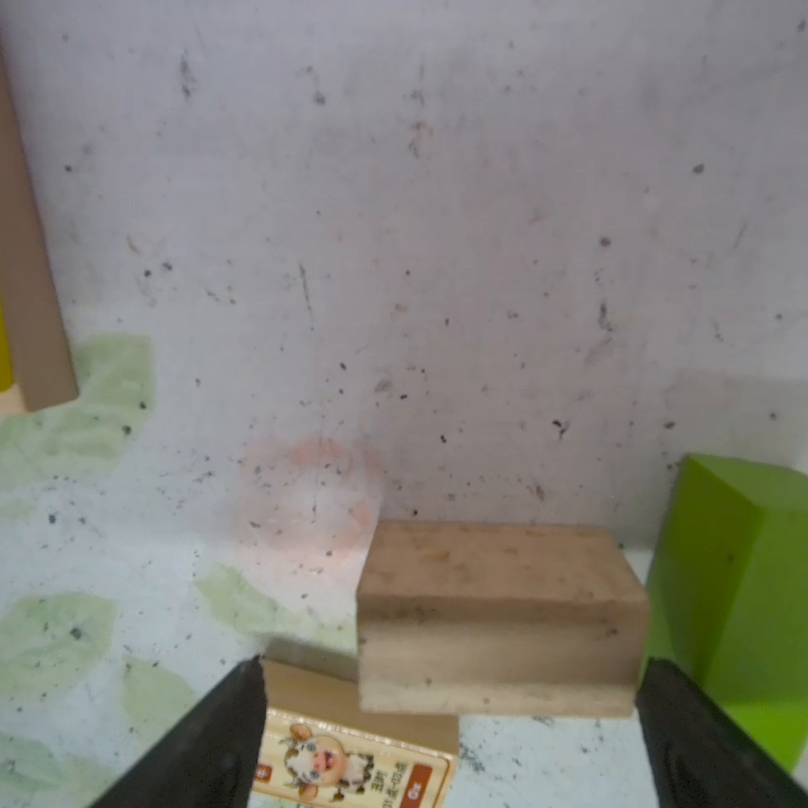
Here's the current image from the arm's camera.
What direction, left or right, puts the gripper in line with the green block at pixel <763, 560>?
A: right
B: left
Answer: A
What direction, left or right, puts the gripper in line with the loose tan block at pixel <497, 600>?
A: left
B: right
Answer: B
Estimate how far from the lens the loose tan block at pixel <497, 600> is.
A: 0.094 m
B: 0.058 m
Answer: A
How far does the arm still need to advance before the fingertips are even with the green block at pixel <763, 560> (m)?
Answer: 0.008 m.
Vertical misalignment, gripper frame, to the loose tan block at pixel <497, 600>: how much and which way (m)?
Answer: 0.015 m up.
